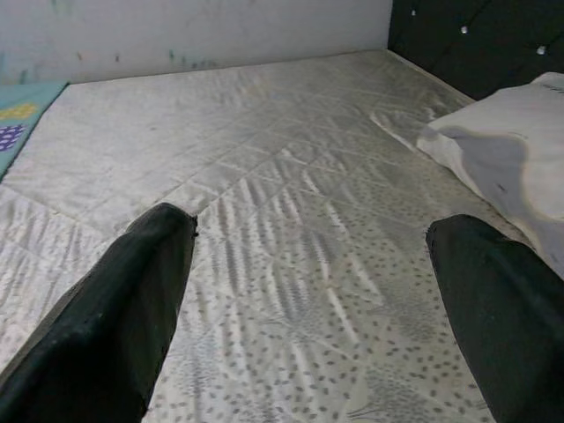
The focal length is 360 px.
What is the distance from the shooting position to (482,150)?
674 mm

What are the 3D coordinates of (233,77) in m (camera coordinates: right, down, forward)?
(-0.168, -0.451, 1.244)

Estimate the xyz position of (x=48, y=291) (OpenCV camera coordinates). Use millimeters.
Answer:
(-363, 128, 558)

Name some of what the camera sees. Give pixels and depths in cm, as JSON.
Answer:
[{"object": "pillow", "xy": [511, 150], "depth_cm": 62.5}]

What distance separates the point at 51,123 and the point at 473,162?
1.072 meters

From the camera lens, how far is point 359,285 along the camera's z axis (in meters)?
0.547

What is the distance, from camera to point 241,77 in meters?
1.249

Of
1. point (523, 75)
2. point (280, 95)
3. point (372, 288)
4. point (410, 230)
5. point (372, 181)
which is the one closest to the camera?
point (372, 288)

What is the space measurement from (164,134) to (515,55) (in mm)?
905

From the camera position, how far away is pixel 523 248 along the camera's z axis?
78mm

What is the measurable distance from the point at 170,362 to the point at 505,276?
468 mm

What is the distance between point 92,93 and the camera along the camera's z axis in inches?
45.72

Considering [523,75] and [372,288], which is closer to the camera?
[372,288]

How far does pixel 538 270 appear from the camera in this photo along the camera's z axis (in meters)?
0.071

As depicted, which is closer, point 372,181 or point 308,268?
point 308,268

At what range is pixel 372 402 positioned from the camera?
417 millimetres

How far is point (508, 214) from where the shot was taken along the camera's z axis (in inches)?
24.96

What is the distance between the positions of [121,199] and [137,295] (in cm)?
72.7
